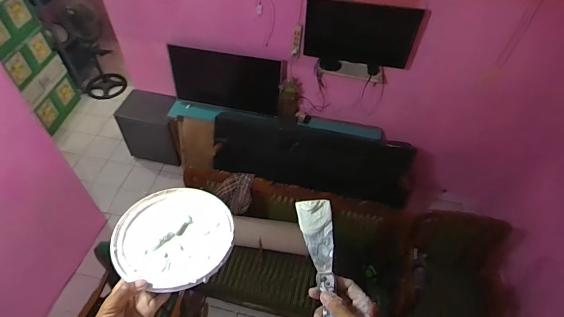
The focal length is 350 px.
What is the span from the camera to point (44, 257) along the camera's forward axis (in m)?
2.141

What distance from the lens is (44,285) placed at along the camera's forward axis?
210.6 centimetres

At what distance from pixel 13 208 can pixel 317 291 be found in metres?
2.513

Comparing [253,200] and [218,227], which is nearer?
[218,227]

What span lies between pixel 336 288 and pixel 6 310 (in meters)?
2.233

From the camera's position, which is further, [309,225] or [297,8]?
[297,8]

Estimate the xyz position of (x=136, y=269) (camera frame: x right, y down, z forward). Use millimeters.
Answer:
(-211, 160, 496)

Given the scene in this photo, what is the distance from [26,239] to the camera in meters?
2.150

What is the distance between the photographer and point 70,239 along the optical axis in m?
2.427

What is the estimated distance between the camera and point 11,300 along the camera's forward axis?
1904 millimetres

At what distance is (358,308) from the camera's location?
468 millimetres

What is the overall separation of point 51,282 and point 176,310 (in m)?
0.816

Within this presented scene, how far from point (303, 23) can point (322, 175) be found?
118.3cm

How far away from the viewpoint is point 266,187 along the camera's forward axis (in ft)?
8.988

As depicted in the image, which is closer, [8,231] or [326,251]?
[326,251]

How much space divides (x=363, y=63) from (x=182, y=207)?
2529mm

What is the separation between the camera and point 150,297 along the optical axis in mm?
495

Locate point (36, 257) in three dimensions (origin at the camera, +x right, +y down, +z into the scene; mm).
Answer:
(-1516, 616, 2099)

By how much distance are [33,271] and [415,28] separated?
9.604 ft

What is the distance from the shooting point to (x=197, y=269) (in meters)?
0.497

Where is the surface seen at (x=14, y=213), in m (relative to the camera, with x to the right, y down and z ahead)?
(-1.744, 0.360, 2.218)

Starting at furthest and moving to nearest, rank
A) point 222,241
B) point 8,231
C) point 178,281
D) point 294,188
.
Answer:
1. point 294,188
2. point 8,231
3. point 222,241
4. point 178,281

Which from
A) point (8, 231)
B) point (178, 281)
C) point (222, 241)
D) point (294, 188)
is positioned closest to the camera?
point (178, 281)
